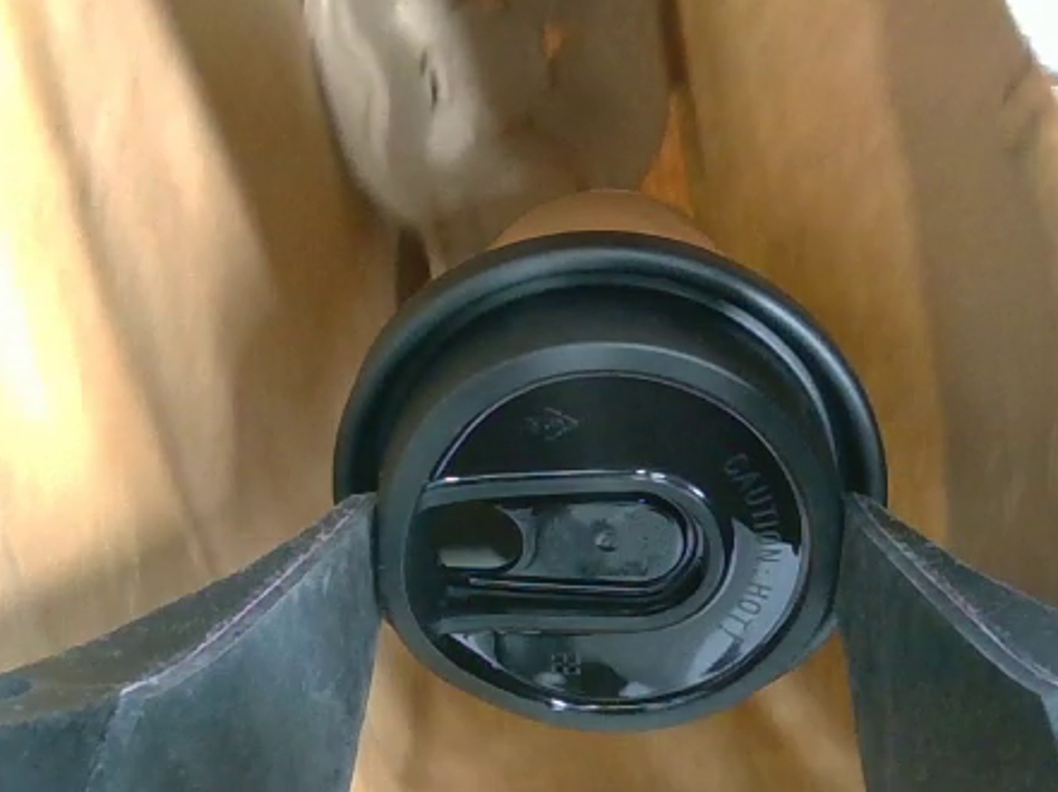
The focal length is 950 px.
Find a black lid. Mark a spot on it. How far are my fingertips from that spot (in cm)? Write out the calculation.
Where the fingertips would meet: pixel (611, 516), depth ≈ 14.9 cm
Black lid: pixel (610, 442), depth ≈ 13.2 cm
Ahead = object depth − fingertip depth = 13.2 − 14.9 = -1.7 cm
Right of the fingertips ≈ 0.0 cm
Down from the fingertips ≈ -1.2 cm
Straight-line distance = √(ahead² + right² + down²) = √((-1.7)² + 0.0² + (-1.2)²) = 2.1 cm
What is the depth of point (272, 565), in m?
0.11
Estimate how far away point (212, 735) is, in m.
0.08
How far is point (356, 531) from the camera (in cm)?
12.4
